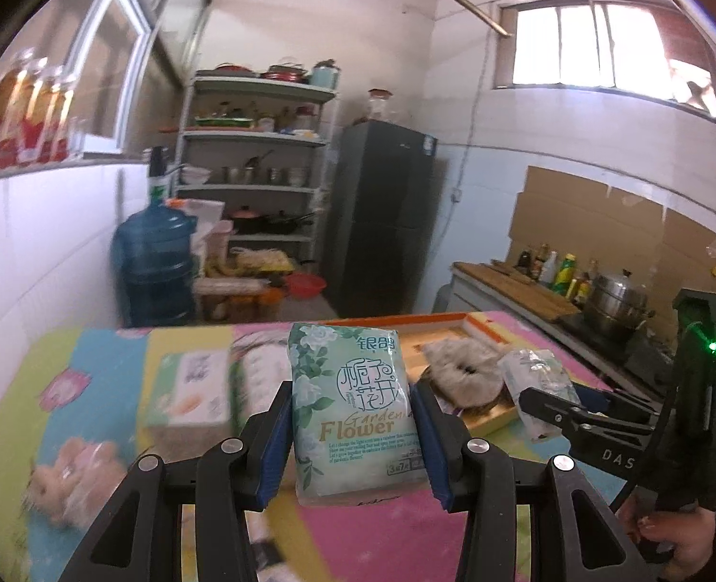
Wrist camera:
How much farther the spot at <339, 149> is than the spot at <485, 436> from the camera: 188 centimetres.
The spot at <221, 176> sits 179 centimetres from the camera.
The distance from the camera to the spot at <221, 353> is 24 centimetres.
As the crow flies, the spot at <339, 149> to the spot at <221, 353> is 225 centimetres.
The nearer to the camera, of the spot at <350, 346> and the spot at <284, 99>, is the spot at <350, 346>.
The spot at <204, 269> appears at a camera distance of 122 centimetres.
